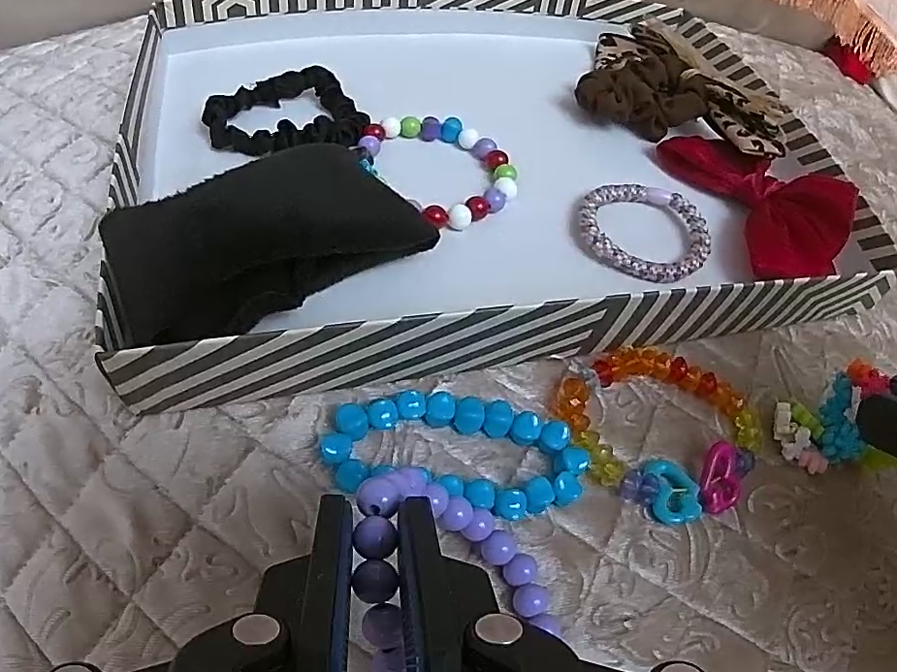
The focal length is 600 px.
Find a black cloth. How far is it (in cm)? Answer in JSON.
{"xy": [234, 249], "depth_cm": 16.1}
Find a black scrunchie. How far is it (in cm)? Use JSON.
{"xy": [341, 127], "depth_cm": 23.8}
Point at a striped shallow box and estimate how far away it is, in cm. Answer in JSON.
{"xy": [277, 364], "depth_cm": 16.4}
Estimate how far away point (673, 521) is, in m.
0.163
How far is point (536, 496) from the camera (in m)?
0.164
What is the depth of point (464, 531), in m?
0.156
